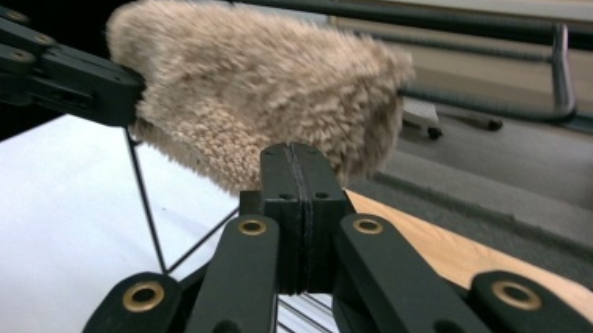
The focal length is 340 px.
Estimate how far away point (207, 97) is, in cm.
15.3
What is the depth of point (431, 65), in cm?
124.0
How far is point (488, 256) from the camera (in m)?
0.388
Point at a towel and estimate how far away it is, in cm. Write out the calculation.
Pixel: (262, 79)
Opposite edges: (142, 75), (394, 138)
Size in pixels = √((394 − 142)² + (138 − 75)²) = 260 px
Real size ≈ 11.8 cm
Depth = focal length × real size ÷ size in pixels = 340 × 11.8 ÷ 260 = 15.4 cm
